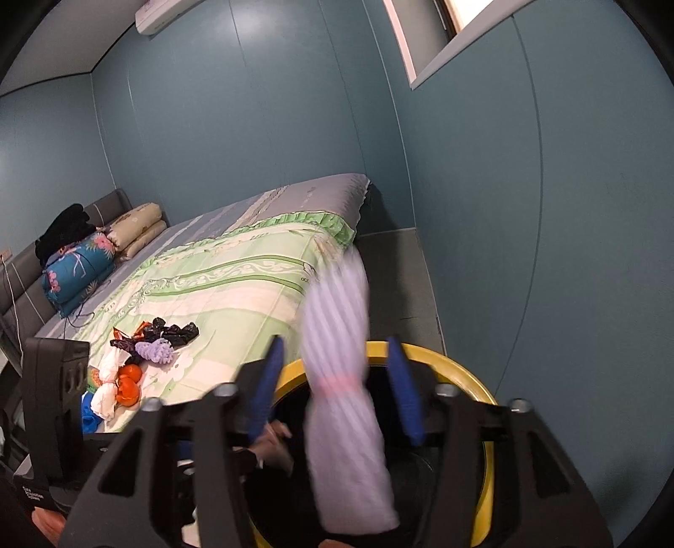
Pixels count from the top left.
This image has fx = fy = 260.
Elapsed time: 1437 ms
Is it the green floral quilt seen at (236, 287) or the point at (310, 172) that's closer to the camera? -> The green floral quilt seen at (236, 287).
Looking at this photo, what's the depth of the teal wall seen at (527, 253) in inches? -> 8.3 inches.
Which is nearest the camera out of the point at (499, 119) and the point at (424, 87)? -> The point at (499, 119).
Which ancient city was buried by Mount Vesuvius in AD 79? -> Pompeii was buried by the eruption of Mount Vesuvius in AD 79.
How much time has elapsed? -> The elapsed time is 1437 ms.
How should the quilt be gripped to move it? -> Pinch a loose edge of the fabric and pull it gently so it doesn't snag or tear.
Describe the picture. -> A wrist or gripper camera looks over a bedroom with blue-green walls, a bed with a green and cream cover, some small colourful items on it, and a pale bundle between the jaws above a black container with a yellow rim.
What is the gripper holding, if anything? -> A pale, whitish-lavender bundle with a pinkish band around its middle is between the gripper's jaws.
How far away does the point at (515, 300) sit from the point where this was shot in inches? -> 9.9 inches.
